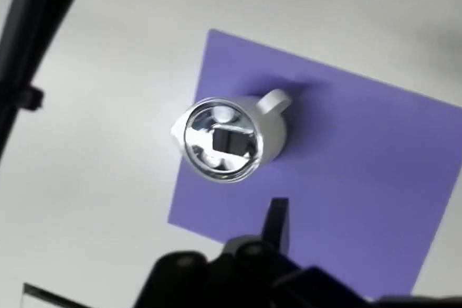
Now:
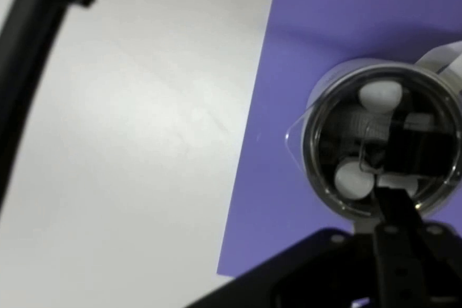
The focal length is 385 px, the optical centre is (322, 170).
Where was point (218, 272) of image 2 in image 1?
[168, 223]
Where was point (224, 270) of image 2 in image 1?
[172, 222]
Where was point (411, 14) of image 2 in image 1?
[280, 71]
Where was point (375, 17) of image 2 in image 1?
[259, 72]
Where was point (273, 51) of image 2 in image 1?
[203, 88]
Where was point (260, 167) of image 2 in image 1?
hidden
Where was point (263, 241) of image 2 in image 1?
[195, 204]
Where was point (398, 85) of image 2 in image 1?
[231, 109]
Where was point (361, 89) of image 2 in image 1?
[212, 110]
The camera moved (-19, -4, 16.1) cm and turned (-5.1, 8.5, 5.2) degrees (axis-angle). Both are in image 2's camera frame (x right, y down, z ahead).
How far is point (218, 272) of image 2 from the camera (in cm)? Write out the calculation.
In image 1: (168, 223)
Lens distortion: small
Corrected for the turn = (168, 223) rotated by (5.1, -8.5, -5.2) degrees = (104, 208)
Disparity in x = 104 - 218 = -114 px
Pixels from centre = 104 - 322 = -218 px
Depth = (focal length × move right - pixels from centre × move ahead) / disparity = (385 × (-19) - (-218) × 16.1) / (-114) = (-7315 - (-3509.8)) / (-114) = -3805.2 / (-114) = 33.4 cm
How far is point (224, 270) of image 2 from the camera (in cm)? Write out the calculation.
In image 1: (172, 222)
Lens distortion: small
Corrected for the turn = (172, 222) rotated by (5.1, -8.5, -5.2) degrees = (108, 207)
Disparity in x = 108 - 224 = -116 px
Pixels from centre = 108 - 322 = -214 px
Depth = (focal length × move right - pixels from centre × move ahead) / disparity = (385 × (-19) - (-214) × 16.1) / (-116) = (-7315 - (-3445.4)) / (-116) = -3869.6 / (-116) = 33.4 cm
